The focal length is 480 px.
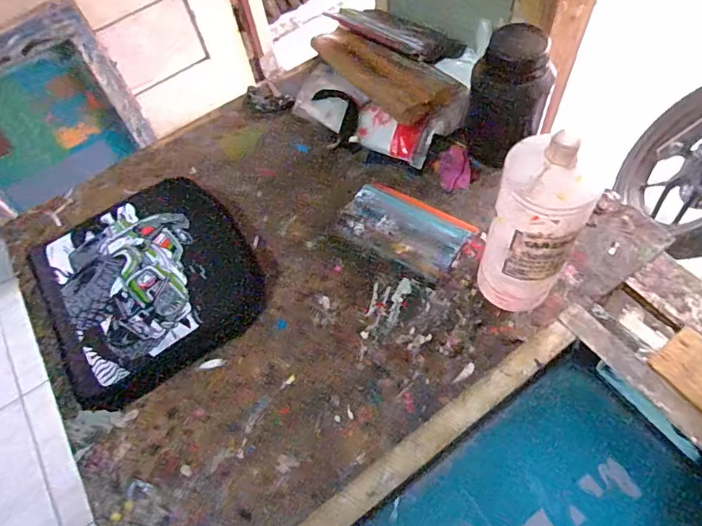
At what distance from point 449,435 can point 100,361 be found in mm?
388

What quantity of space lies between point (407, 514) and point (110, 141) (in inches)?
50.57

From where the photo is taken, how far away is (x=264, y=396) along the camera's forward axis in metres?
0.544

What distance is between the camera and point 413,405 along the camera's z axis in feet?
1.716

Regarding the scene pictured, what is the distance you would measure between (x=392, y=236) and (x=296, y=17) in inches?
69.36

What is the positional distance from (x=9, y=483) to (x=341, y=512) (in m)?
1.122

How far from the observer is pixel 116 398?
1.768ft

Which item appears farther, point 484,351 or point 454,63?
point 454,63

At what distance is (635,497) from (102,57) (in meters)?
1.451

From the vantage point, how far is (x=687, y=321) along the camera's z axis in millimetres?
708

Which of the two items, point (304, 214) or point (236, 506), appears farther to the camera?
point (304, 214)

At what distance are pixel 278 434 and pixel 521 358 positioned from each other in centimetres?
26.7

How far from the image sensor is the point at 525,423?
494 millimetres

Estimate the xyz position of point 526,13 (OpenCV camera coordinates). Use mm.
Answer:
(220, -312, 606)

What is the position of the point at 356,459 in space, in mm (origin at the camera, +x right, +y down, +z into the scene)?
(5, 203, 501)

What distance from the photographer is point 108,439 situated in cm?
53.4

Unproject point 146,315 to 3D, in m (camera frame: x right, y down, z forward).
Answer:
(-0.243, 0.062, 0.574)

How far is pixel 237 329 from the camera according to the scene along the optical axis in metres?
0.583

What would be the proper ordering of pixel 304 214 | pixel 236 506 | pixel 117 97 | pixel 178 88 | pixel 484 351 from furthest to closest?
1. pixel 178 88
2. pixel 117 97
3. pixel 304 214
4. pixel 484 351
5. pixel 236 506

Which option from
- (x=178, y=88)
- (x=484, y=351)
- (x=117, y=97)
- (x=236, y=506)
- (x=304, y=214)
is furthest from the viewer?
(x=178, y=88)

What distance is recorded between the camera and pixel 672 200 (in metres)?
1.228

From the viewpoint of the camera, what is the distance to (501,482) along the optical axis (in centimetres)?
47.3

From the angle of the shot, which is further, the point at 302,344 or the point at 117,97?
the point at 117,97
